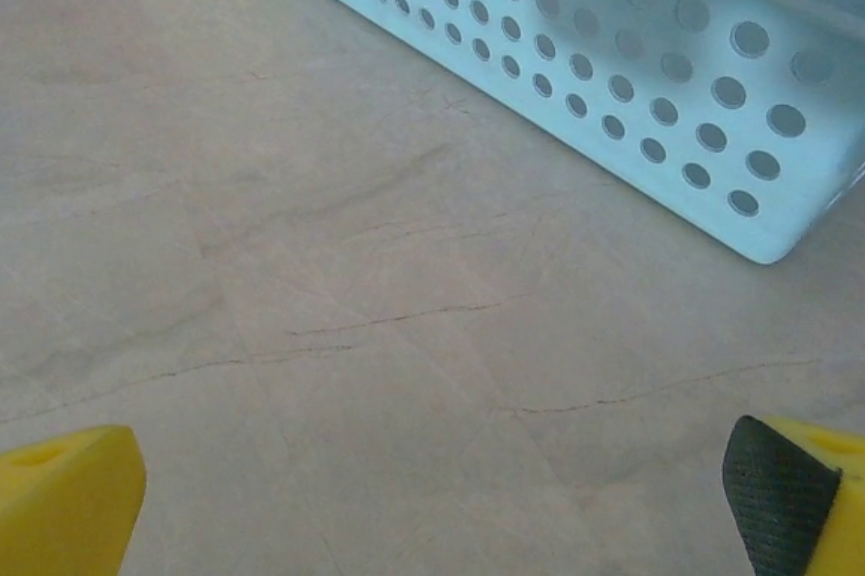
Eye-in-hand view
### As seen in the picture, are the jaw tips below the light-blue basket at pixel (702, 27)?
yes

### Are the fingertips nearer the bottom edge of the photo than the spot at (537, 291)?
yes

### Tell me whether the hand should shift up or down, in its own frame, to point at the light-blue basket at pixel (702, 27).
up

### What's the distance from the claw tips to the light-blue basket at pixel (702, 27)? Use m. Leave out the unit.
0.118

